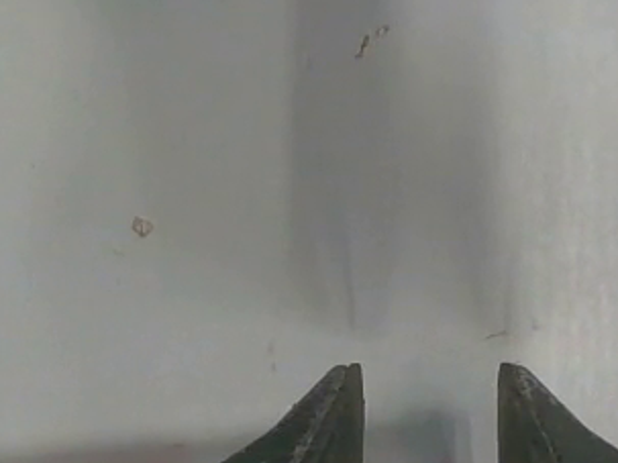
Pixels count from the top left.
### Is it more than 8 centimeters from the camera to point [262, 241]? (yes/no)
yes

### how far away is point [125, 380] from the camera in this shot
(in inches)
6.8

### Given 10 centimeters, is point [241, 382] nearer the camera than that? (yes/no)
no

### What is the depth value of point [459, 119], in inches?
6.0

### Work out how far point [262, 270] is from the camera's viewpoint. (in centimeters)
16.4

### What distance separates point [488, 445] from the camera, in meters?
0.158

